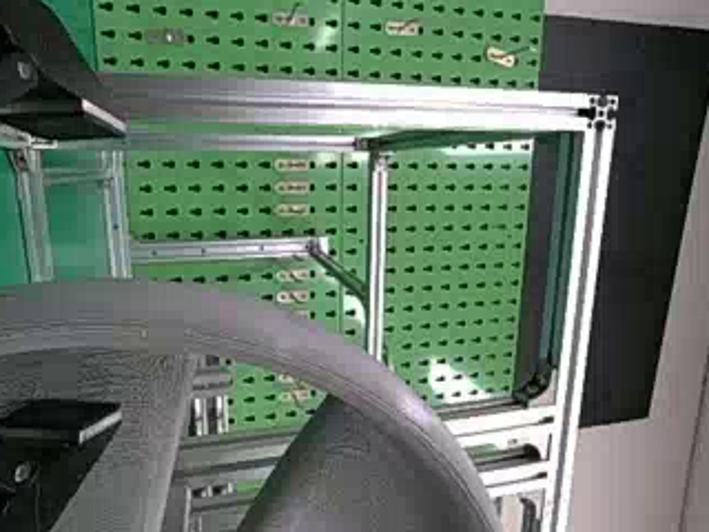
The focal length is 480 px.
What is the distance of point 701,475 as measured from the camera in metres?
1.77

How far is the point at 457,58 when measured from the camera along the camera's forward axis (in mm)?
1126

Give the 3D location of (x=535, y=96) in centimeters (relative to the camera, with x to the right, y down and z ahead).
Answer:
(9.9, -9.3, 26.7)

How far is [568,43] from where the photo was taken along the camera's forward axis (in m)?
1.26

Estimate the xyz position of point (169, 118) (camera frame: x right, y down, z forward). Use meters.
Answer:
(-0.087, -0.069, 0.220)

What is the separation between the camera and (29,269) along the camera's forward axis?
547 millimetres

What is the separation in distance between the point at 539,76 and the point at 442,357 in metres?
0.77

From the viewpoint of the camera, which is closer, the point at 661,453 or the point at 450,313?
the point at 450,313

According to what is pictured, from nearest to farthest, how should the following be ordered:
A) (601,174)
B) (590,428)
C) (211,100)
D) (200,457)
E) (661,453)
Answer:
(211,100) → (200,457) → (601,174) → (590,428) → (661,453)

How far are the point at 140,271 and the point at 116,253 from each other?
0.249 ft

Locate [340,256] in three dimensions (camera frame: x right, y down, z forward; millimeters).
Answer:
(-35, -23, 1136)

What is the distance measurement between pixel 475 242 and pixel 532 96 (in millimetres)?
987

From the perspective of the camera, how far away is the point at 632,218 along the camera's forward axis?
1.45m

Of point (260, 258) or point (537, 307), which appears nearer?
point (260, 258)

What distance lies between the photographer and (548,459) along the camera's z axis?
1.041 feet

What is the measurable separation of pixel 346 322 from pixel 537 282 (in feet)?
1.83

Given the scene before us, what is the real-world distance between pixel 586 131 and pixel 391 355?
0.99 metres

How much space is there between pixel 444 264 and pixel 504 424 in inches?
36.68

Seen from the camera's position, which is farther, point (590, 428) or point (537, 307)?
point (590, 428)

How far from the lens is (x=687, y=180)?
4.873 ft

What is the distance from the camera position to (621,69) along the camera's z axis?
52.32 inches

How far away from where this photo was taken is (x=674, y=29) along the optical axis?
4.440 ft

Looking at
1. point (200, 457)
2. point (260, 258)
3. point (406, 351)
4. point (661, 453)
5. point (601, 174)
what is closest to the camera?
point (200, 457)
